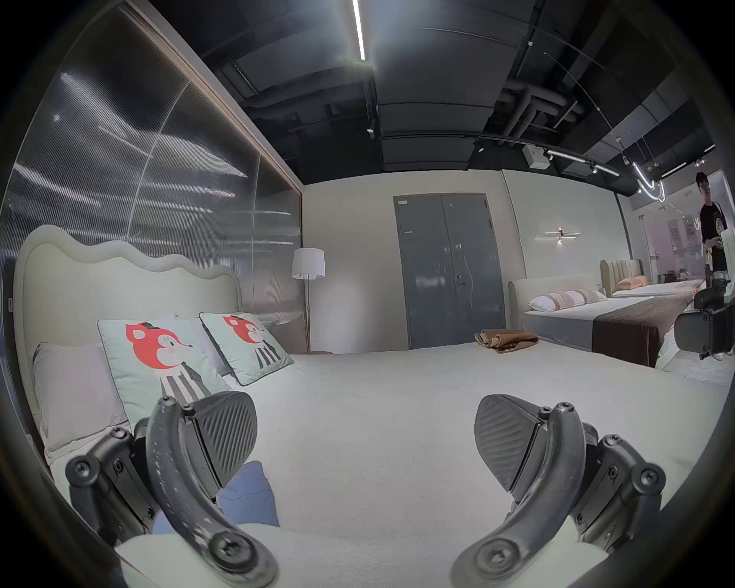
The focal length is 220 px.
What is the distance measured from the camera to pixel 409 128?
6.789 feet

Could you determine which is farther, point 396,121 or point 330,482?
point 396,121

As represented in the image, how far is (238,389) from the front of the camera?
2.348 feet

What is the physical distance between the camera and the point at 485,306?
2.784 metres

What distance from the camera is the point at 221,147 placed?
1.276m

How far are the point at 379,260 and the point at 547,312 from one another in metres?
2.313

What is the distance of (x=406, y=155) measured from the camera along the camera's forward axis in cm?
262.8

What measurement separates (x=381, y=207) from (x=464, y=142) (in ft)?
4.950

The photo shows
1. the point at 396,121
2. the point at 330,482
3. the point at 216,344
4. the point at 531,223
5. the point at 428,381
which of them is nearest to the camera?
the point at 330,482

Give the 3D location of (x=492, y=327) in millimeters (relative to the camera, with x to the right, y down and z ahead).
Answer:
(1772, 479, 2765)

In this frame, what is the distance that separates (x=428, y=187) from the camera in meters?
2.917

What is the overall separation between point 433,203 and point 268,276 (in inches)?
95.33

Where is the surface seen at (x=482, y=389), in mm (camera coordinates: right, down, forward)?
(352, 297, 570)

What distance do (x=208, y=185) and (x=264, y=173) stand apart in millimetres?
1005

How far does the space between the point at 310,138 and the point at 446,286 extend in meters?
3.321

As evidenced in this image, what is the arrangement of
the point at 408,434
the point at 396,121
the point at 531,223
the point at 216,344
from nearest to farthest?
the point at 408,434
the point at 216,344
the point at 396,121
the point at 531,223

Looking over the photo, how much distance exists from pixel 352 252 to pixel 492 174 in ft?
8.585

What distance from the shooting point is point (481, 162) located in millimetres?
2881

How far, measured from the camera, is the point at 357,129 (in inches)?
114.89

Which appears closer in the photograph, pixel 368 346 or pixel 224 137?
pixel 224 137

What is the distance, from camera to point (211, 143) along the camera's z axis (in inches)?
45.15

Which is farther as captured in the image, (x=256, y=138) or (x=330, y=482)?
(x=256, y=138)

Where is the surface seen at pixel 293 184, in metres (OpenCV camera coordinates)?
(-1.081, -1.581, 2.783)
